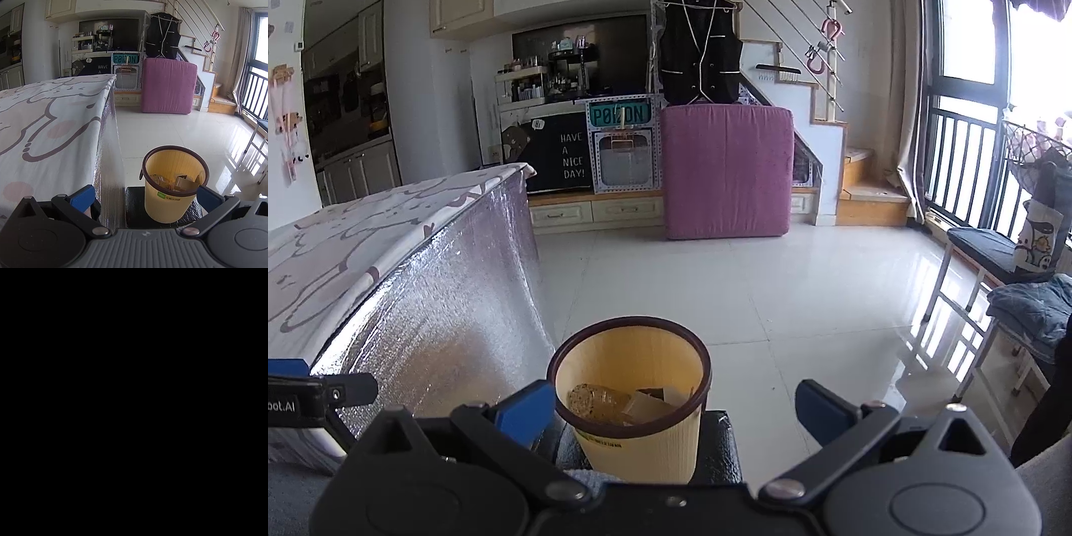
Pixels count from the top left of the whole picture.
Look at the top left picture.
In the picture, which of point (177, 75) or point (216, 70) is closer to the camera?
point (177, 75)

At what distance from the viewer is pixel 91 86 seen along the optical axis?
479mm

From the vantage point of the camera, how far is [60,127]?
24.7 centimetres

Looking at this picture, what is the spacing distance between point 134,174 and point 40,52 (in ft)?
7.03

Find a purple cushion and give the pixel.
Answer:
[167,86]

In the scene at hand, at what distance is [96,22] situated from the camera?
1942mm

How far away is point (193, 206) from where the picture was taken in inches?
26.38

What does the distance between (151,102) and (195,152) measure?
3.060ft

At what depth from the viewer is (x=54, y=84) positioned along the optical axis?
56.2cm

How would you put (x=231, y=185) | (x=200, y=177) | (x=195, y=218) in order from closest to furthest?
(x=200, y=177) → (x=195, y=218) → (x=231, y=185)

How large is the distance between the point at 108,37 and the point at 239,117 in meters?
2.59

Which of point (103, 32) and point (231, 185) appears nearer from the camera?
point (231, 185)

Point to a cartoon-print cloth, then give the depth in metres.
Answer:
[39,132], 0.233 metres

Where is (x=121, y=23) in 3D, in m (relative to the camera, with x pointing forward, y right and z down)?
(1.992, -0.235, -1.775)

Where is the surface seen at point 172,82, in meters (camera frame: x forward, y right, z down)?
(1.916, 0.496, -0.697)

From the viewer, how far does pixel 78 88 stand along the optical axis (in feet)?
1.55

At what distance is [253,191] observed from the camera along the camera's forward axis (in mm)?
976

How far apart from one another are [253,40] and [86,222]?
3.29m

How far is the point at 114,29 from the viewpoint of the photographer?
6.670ft

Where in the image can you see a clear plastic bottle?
[161,180]

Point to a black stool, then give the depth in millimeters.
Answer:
[135,208], 666 millimeters

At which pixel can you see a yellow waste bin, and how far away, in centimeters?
(173, 198), 45.0 centimeters
